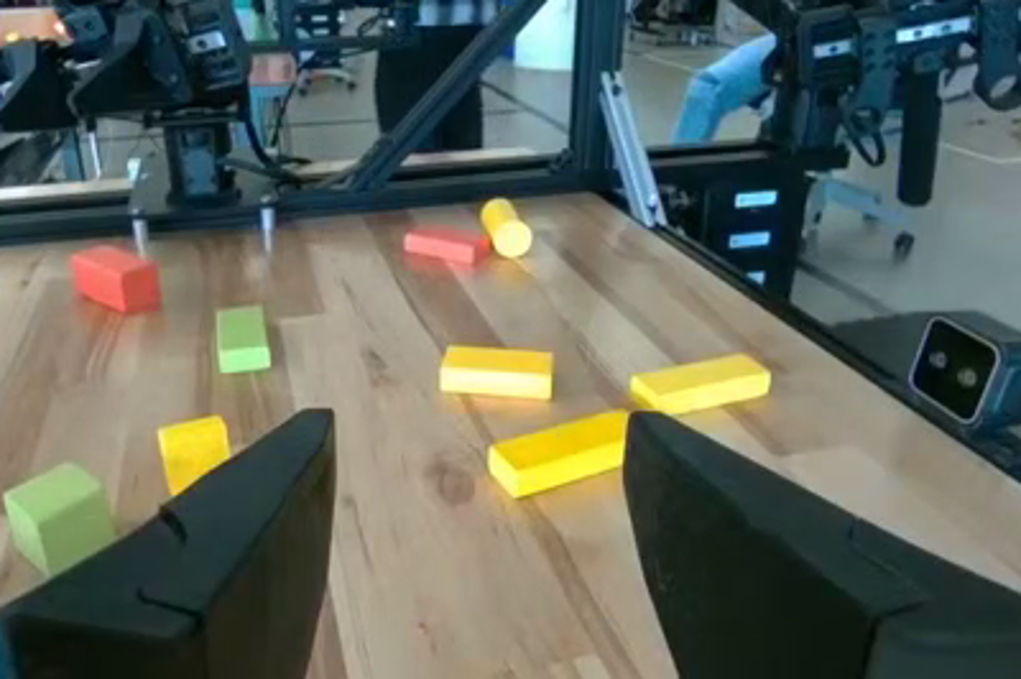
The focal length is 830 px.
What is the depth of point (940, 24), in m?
0.725
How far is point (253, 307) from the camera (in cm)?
54.3
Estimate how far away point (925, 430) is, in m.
0.421
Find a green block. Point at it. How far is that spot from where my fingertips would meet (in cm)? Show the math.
Where the fingertips would meet: at (496, 453), depth ≈ 11.0 cm
Green block: at (59, 514), depth ≈ 33.2 cm
Forward = object depth − fingertip depth = 33.2 − 11.0 = 22.2 cm
Right of the fingertips ≈ -15.5 cm
Down from the fingertips ≈ 6.4 cm
Distance = √(forward² + right² + down²) = √(22.2² + (-15.5)² + 6.4²) = 27.8 cm
